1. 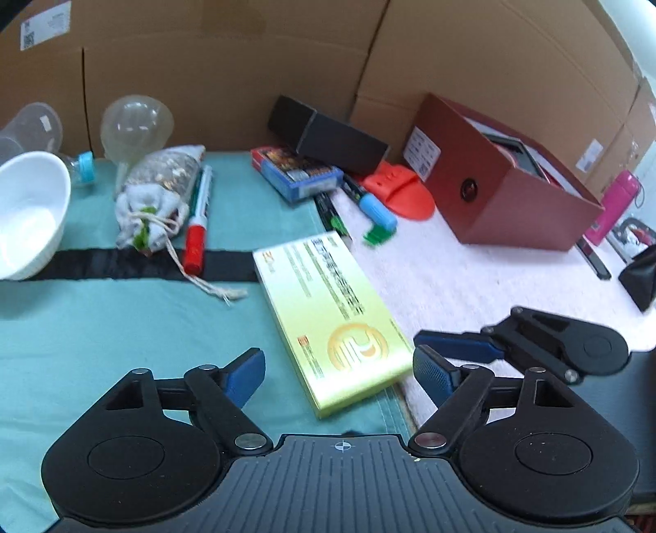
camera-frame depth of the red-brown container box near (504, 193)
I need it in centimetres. 26.3cm
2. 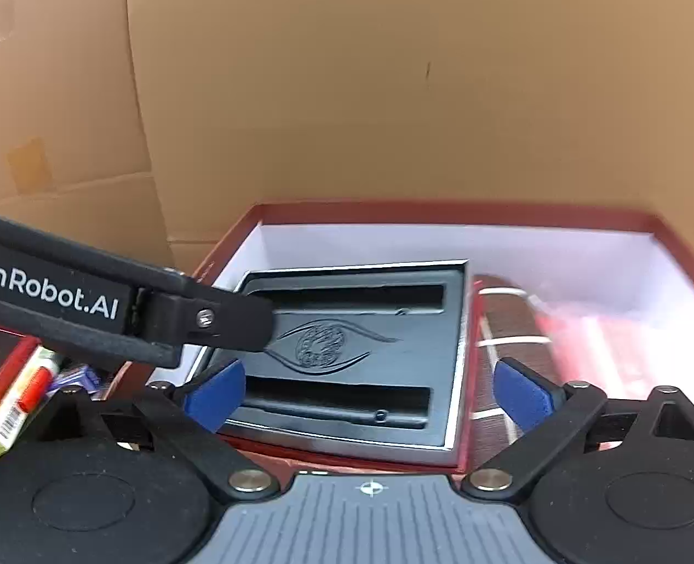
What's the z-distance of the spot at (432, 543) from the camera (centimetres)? 4.4cm
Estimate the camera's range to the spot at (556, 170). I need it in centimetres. 24.0cm
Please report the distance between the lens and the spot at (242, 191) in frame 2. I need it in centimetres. 29.4cm
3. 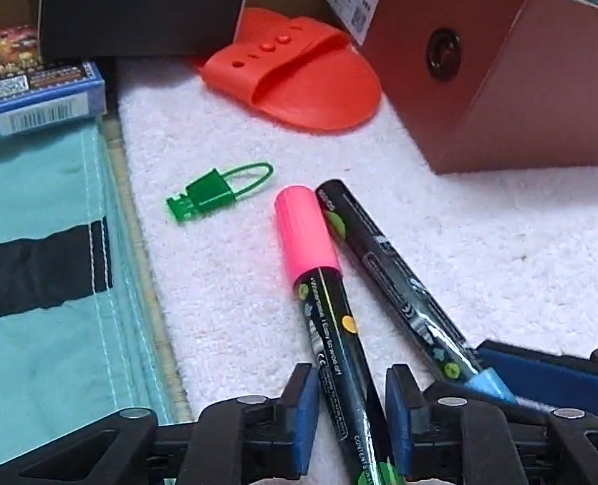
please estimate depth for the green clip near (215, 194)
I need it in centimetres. 21.2cm
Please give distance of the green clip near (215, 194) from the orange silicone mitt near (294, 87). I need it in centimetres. 8.1cm
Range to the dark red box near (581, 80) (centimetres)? 22.0cm
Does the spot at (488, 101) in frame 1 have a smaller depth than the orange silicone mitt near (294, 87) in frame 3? No
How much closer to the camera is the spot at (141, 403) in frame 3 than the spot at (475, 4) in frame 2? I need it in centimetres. 3.9cm
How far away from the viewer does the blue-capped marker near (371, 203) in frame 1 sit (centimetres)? 28.9cm
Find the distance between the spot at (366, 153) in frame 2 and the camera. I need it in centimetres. 26.0cm
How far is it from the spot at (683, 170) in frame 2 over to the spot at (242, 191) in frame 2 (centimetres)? 33.3cm
